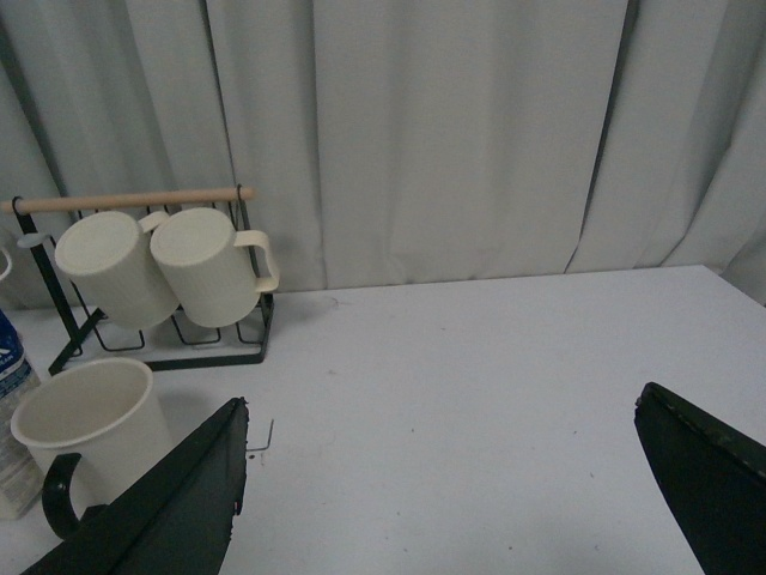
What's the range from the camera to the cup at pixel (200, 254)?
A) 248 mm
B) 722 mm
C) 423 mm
C) 423 mm
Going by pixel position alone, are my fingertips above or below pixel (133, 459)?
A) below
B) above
B) above
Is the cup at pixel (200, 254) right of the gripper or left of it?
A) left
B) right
A) left
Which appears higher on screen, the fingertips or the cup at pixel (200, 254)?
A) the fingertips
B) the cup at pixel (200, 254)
B) the cup at pixel (200, 254)
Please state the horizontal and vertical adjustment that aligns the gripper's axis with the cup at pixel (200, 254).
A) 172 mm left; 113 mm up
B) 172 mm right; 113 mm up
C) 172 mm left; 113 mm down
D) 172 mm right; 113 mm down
C) 172 mm left; 113 mm down
